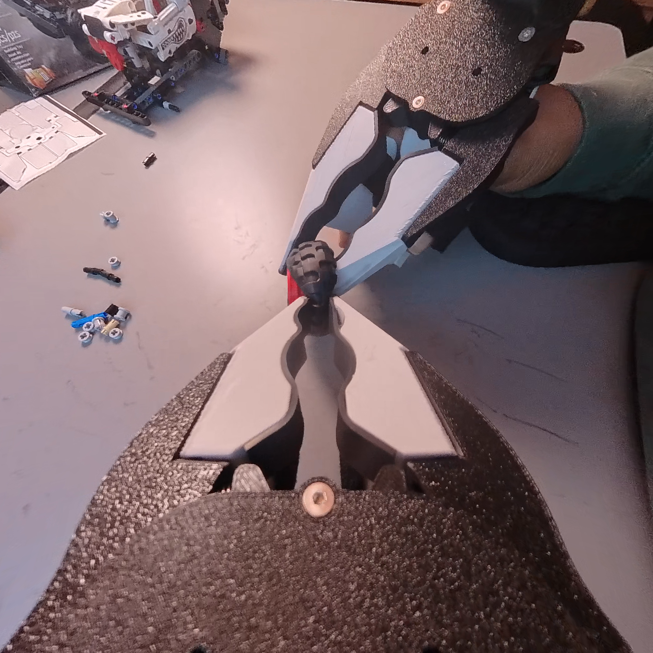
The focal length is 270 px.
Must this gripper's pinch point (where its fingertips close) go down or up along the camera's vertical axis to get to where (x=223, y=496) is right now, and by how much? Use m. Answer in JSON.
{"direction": "down", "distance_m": 0.047}

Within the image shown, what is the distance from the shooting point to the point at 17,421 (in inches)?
6.97

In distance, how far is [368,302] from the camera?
20.7 centimetres

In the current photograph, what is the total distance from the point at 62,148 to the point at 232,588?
16.92 inches

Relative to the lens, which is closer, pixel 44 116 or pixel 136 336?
pixel 136 336

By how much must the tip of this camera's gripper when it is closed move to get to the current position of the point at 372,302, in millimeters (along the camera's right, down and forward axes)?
(34, -4, 54)

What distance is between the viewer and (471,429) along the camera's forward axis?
0.07m

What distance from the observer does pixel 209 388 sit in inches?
3.18

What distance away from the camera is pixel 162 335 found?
0.20m

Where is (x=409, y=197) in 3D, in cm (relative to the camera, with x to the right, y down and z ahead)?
(4.1, -6.3, 13.3)

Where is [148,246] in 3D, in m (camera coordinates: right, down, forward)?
(-0.153, -0.069, 0.236)

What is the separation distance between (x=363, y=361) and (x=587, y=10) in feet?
2.11

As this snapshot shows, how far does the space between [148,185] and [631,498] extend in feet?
1.41

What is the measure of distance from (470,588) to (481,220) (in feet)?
0.80

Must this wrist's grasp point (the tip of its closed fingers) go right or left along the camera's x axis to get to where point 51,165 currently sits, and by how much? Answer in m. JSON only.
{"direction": "left", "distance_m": 0.285}

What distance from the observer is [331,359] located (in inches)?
7.44

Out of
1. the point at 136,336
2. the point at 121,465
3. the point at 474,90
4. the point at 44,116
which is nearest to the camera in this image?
the point at 121,465

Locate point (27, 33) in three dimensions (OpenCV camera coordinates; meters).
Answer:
(-0.332, -0.325, 0.304)

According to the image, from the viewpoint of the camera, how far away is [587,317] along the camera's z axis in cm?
19.5

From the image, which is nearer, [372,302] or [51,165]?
[372,302]

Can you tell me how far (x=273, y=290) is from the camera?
0.21 m

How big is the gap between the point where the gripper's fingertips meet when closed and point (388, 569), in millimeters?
122

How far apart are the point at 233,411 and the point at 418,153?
14.1cm

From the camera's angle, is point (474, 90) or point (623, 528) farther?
point (623, 528)

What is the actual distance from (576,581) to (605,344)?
8.12 inches

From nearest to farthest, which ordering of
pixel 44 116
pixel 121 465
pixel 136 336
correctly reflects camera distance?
pixel 121 465
pixel 136 336
pixel 44 116

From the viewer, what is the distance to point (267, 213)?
9.77 inches
